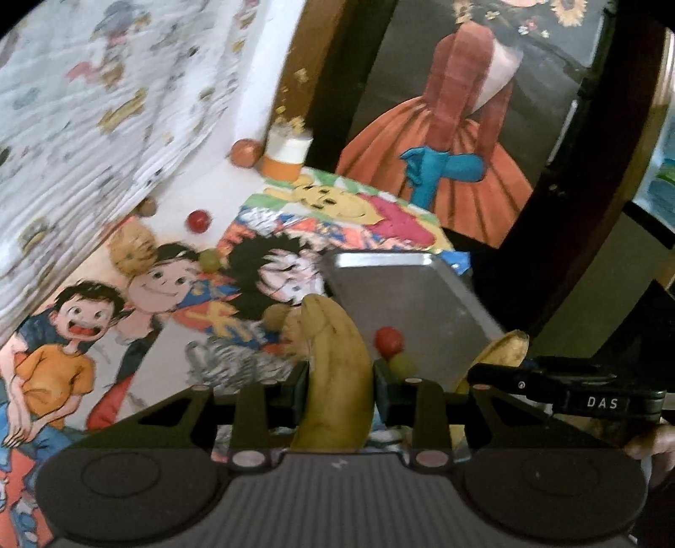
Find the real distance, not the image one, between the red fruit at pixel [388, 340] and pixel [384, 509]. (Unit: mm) 252 millimeters
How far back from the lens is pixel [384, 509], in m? 0.044 meters
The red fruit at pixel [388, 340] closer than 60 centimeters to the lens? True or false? True
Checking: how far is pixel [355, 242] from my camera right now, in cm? 45.3 centimeters
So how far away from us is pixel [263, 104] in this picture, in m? 0.563 meters
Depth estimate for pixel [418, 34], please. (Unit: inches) 23.3 inches
